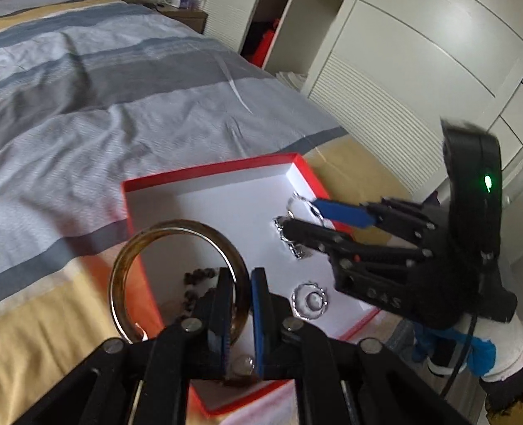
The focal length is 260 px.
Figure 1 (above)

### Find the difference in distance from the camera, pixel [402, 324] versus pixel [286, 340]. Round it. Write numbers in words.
seventeen centimetres

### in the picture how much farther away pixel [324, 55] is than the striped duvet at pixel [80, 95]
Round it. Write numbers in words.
seventy-one centimetres

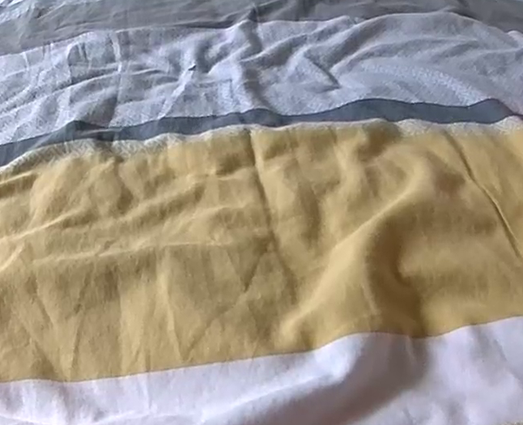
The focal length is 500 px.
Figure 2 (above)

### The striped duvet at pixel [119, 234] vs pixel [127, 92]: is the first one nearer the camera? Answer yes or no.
yes

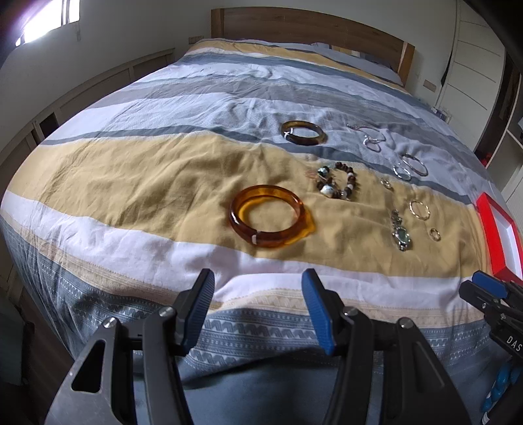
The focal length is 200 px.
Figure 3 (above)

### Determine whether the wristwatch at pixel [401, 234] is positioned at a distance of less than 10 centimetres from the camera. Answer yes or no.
no

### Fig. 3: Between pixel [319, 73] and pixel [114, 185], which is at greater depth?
pixel [319, 73]

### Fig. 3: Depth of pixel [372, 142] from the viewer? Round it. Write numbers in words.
thirty-three centimetres

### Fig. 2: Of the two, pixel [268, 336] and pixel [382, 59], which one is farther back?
pixel [382, 59]

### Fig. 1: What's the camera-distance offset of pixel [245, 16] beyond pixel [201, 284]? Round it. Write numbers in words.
ninety-three centimetres

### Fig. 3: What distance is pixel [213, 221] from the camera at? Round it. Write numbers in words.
nineteen centimetres

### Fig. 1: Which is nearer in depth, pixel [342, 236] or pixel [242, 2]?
pixel [342, 236]

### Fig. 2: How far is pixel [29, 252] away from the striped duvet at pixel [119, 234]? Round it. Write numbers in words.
five centimetres

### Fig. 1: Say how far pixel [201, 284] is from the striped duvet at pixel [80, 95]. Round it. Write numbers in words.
thirty-three centimetres

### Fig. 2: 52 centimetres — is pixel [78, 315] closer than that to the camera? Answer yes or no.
yes

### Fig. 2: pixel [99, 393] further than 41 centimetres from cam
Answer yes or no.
no

